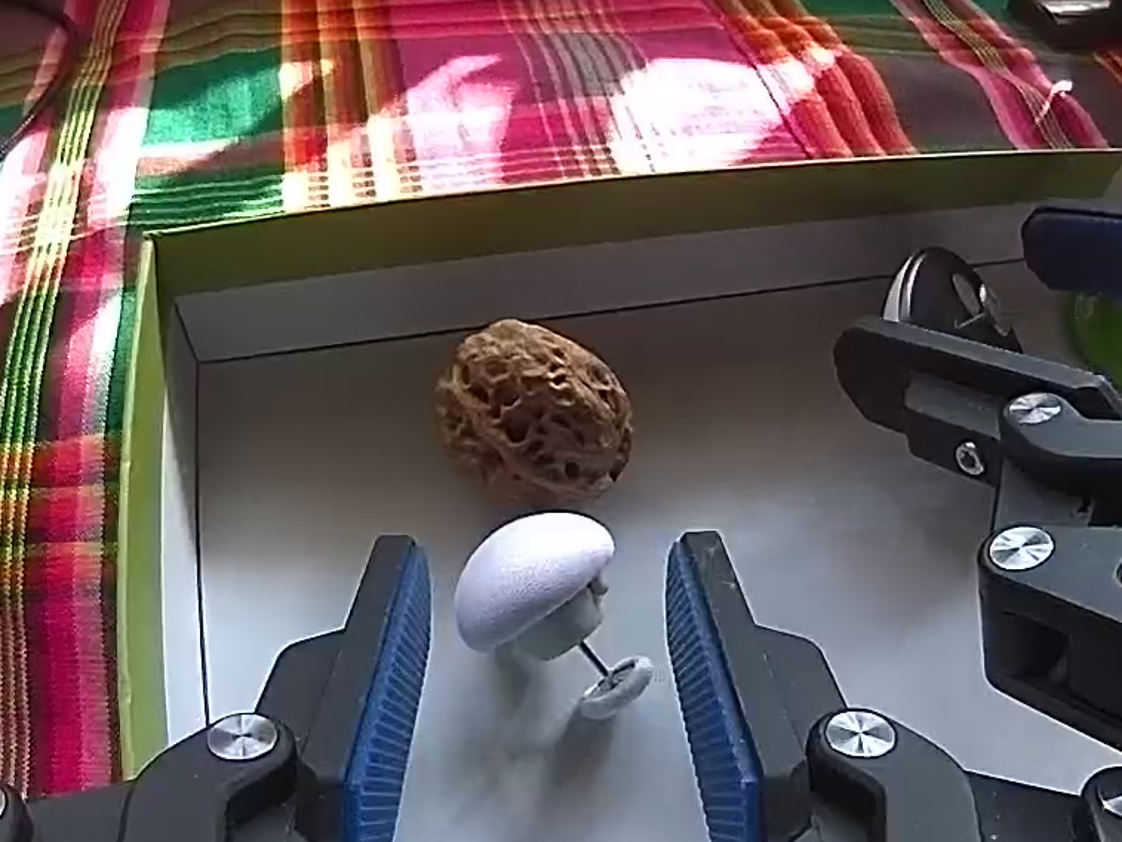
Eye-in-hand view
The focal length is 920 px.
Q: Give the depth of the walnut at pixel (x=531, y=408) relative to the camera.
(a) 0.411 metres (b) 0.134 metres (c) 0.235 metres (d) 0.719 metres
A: b
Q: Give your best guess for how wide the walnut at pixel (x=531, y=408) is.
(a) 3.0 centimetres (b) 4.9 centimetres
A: a
